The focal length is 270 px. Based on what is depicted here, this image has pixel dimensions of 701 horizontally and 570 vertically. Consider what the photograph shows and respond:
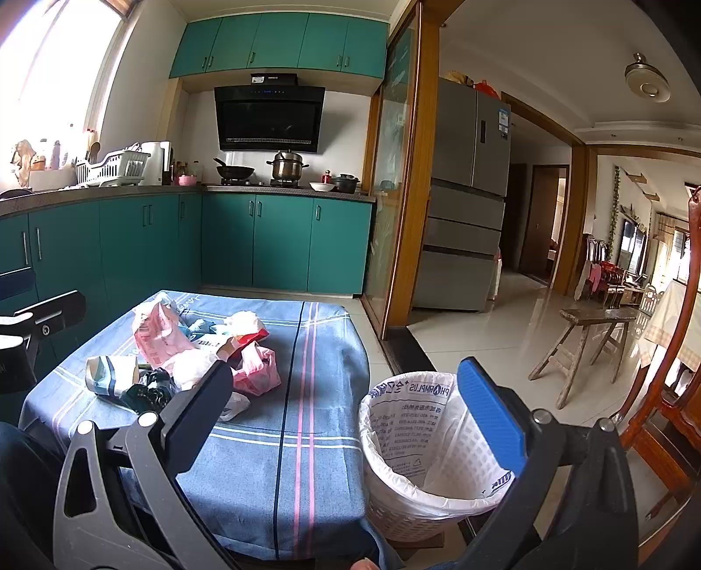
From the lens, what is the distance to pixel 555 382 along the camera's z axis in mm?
1179

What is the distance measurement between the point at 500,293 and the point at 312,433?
10.166 feet

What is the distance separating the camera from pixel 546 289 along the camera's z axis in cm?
338.1

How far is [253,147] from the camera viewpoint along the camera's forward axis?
6.712 ft

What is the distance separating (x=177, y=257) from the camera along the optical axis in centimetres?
144.5

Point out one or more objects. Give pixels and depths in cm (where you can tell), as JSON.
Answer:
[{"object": "white liner", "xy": [433, 443], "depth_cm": 46.0}, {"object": "wooden stool", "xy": [597, 316]}, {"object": "grey fridge", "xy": [469, 197], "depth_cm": 180.7}, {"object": "red-brown chair", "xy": [674, 372]}]

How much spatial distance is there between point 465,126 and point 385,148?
65.0cm

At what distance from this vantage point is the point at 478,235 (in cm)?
191.3

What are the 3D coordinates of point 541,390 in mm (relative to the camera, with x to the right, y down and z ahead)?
(1062, 586, 1122)

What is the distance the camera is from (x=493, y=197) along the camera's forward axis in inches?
72.42

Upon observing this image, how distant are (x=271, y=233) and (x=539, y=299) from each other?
10.375 ft

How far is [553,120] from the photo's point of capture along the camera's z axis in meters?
2.35

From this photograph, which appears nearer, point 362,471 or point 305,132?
point 362,471

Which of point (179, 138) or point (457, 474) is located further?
point (179, 138)

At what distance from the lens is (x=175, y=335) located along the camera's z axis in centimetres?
33.1

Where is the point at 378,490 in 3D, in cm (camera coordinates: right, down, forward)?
(3.5, 24.2, 24.8)

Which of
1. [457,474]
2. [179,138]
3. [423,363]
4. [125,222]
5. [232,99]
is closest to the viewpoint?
[457,474]

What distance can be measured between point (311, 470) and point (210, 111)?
9.069 ft
